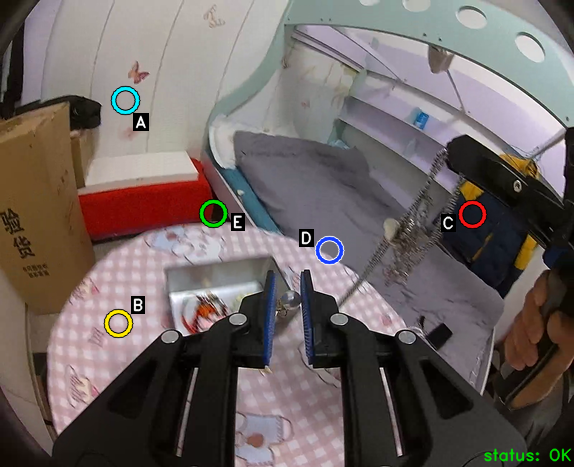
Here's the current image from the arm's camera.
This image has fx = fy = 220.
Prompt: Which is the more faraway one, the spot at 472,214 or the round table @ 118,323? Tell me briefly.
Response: The spot at 472,214, I'd say.

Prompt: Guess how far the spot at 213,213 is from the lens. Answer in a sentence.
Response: Its depth is about 1.368 metres.

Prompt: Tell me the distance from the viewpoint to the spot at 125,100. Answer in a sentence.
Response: The camera is 0.816 metres from the spot at 125,100.

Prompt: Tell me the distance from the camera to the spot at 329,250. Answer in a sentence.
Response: It's about 0.804 metres away.

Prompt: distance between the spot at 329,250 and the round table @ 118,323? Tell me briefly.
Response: About 0.711 metres apart.

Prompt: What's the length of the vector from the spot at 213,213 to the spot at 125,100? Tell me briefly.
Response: Close to 0.907 metres.

